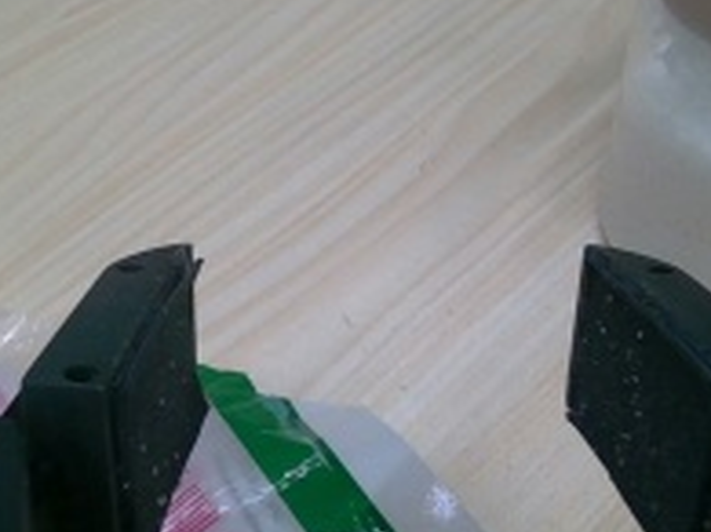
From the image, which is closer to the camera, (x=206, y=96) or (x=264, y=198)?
(x=264, y=198)

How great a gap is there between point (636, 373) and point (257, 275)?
14.5 centimetres

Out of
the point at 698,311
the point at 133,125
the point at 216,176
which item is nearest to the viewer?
the point at 698,311

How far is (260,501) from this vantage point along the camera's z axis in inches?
5.36

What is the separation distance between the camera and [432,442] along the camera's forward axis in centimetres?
18.5

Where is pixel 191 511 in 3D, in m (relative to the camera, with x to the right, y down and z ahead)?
(-0.029, 0.044, 0.139)

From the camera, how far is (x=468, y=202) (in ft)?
0.759

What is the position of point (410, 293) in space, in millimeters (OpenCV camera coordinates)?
(15, 7, 213)

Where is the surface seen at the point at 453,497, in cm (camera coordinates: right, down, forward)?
(2.2, 5.2, 17.5)

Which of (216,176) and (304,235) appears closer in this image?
(304,235)

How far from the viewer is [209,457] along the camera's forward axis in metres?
0.145

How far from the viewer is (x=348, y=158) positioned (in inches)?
9.81

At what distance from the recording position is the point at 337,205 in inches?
9.32

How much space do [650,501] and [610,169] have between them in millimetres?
130

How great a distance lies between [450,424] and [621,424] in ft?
0.309

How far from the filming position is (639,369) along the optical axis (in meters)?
0.091

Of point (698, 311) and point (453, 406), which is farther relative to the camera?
point (453, 406)

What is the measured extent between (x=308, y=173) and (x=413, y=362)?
7.7 centimetres

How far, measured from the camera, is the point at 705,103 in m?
0.155

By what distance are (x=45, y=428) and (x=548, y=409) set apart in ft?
0.448

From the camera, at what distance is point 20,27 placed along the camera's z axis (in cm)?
32.1

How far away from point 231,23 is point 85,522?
0.842 feet

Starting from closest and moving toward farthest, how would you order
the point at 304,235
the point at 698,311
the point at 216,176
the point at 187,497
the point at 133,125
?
the point at 698,311 → the point at 187,497 → the point at 304,235 → the point at 216,176 → the point at 133,125
